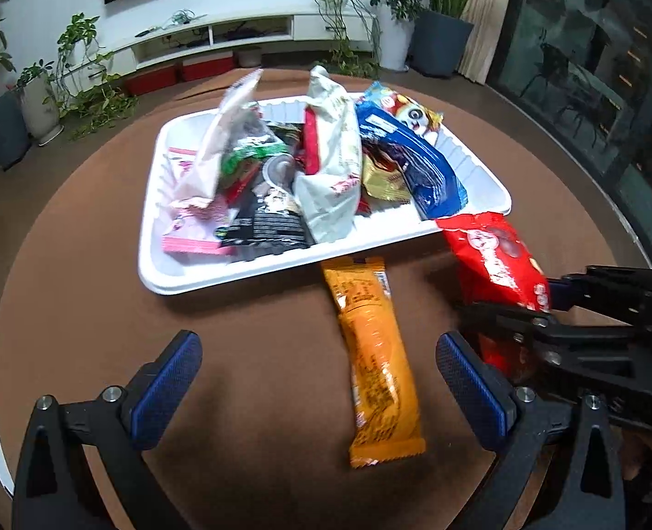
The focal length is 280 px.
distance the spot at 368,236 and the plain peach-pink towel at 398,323 Not in this picture
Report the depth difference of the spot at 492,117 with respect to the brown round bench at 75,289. 50.7 in
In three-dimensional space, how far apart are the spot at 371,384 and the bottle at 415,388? Bottle not visible
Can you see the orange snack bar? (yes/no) Yes
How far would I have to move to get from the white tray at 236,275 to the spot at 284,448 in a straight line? 3.3 in
